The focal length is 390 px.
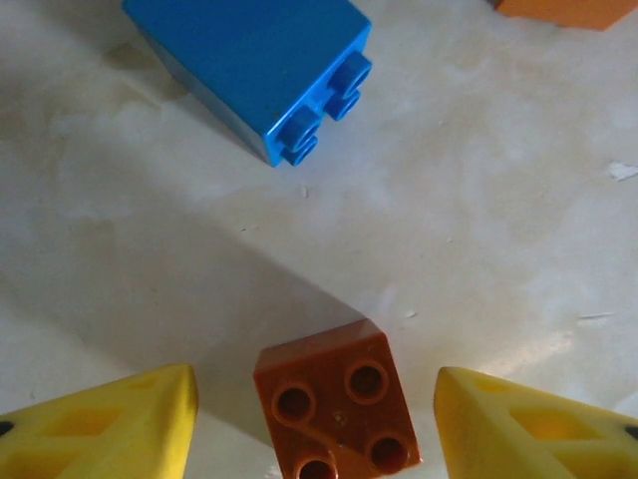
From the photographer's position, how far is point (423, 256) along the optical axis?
10.8 cm

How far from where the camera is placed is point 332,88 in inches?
3.30

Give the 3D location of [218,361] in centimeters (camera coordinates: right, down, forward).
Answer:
(-2.5, 3.2, 10.6)

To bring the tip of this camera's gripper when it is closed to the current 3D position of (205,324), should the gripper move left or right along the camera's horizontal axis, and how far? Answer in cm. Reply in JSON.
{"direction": "left", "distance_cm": 3.0}

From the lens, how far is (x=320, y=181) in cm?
10.7

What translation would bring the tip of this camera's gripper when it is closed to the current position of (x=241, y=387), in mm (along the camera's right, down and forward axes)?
(-20, 5, 12)

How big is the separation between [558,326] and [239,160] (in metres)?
0.100

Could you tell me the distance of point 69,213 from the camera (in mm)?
105

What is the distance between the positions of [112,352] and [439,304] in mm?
90

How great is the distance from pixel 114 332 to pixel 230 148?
59 mm

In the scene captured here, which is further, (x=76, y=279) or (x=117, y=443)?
(x=76, y=279)

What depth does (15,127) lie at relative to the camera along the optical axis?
10.4cm

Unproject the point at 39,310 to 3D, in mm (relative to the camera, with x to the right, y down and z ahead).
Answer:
(-73, 18, 104)

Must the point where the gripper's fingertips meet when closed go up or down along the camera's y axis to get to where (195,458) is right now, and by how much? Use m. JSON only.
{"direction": "down", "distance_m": 0.024}

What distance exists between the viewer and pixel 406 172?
0.355 ft

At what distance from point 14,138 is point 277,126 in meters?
0.079

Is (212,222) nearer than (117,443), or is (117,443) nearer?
(117,443)

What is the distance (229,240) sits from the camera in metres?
0.106

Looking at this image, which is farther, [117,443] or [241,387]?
[241,387]

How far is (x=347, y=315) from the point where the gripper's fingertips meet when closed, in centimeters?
2.2

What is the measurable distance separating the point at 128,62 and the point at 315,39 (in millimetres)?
60

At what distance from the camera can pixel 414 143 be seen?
108mm

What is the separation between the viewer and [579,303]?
10.9cm

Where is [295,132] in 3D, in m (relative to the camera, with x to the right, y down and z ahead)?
(-0.003, -0.022, 0.079)
